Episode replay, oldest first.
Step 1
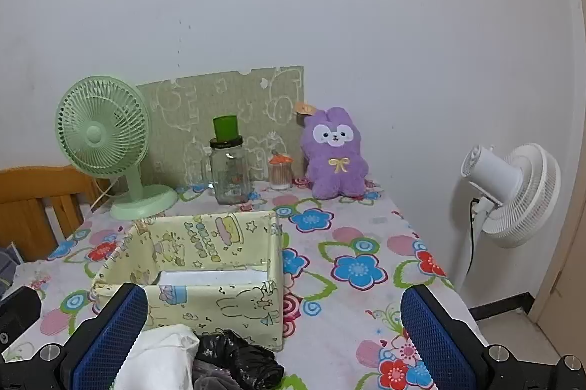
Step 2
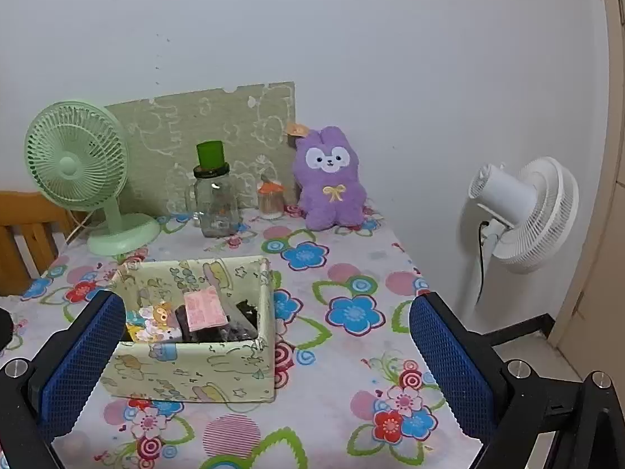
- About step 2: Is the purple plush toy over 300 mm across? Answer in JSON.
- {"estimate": false}
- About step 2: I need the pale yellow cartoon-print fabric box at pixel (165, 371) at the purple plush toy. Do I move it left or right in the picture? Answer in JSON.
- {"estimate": "right"}
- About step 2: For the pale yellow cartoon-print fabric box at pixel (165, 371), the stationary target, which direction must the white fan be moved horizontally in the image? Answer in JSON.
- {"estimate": "left"}
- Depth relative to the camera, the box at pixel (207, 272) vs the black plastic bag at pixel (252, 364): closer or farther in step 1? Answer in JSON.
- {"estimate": "farther"}
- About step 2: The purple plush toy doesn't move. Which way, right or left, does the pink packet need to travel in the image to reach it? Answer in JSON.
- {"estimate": "right"}
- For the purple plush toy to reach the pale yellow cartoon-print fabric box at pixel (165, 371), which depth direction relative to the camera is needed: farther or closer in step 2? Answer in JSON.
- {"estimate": "closer"}
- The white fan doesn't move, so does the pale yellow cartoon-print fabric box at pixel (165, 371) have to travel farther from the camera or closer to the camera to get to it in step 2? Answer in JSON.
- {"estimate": "farther"}
